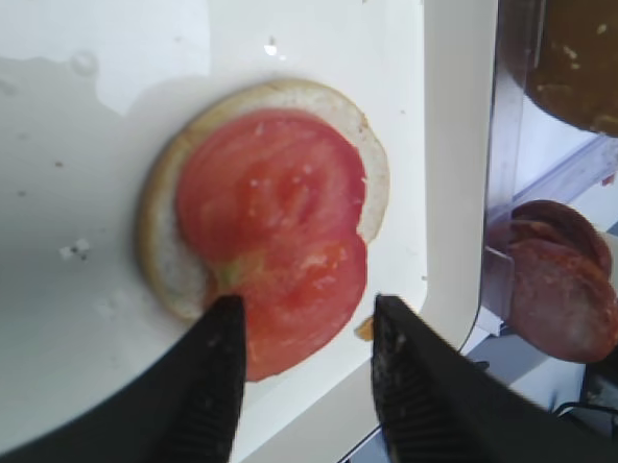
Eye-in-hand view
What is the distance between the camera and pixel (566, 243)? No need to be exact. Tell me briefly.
The depth of pixel (566, 243) is 233 millimeters.

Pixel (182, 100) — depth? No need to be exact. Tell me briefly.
From the lens, pixel (182, 100) is about 134 millimeters away.

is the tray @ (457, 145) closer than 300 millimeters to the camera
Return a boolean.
True

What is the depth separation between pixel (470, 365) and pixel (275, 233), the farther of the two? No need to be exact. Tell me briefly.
The additional distance from the camera to pixel (275, 233), beyond pixel (470, 365), is 53 millimeters.

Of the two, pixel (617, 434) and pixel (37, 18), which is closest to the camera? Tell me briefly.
Of pixel (617, 434) and pixel (37, 18), the camera is closer to pixel (37, 18).

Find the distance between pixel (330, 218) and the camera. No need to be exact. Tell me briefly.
From the lens, pixel (330, 218) is about 149 millimeters away.

